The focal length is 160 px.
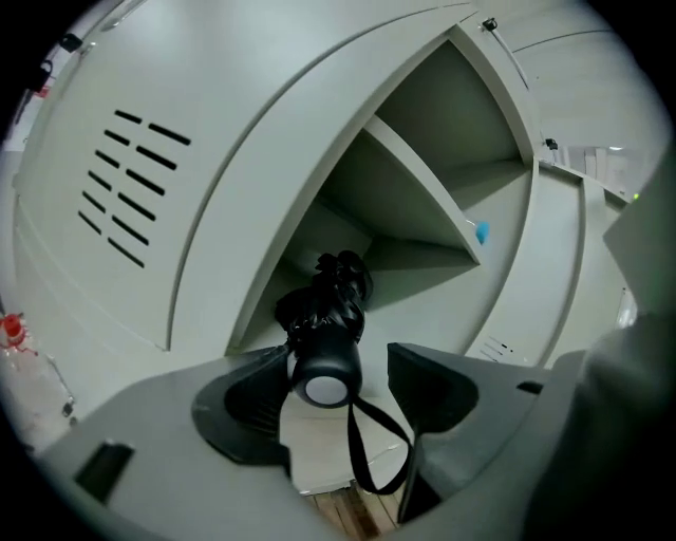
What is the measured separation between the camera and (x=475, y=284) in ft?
0.654

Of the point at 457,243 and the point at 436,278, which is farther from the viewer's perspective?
the point at 436,278

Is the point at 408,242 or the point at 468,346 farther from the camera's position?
the point at 408,242

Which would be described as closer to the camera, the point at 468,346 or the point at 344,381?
the point at 344,381

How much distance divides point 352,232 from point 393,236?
5.14 inches

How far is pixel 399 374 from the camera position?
93mm

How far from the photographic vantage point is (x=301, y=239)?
44.3 cm

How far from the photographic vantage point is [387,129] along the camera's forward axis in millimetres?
106

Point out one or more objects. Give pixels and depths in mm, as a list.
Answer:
- umbrella (331,302): 145 mm

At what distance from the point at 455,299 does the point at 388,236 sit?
0.274 metres

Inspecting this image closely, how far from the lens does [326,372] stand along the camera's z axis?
8.7cm

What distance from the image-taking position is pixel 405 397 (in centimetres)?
8.6

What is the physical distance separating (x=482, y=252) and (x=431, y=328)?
0.486 feet

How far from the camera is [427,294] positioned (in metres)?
0.276

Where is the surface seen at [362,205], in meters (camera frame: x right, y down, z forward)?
(0.049, -0.130, 0.311)

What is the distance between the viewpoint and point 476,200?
23.3 centimetres

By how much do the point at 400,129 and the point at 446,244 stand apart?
30.1cm

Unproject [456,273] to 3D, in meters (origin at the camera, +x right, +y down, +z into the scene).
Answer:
(0.201, 0.007, 0.235)
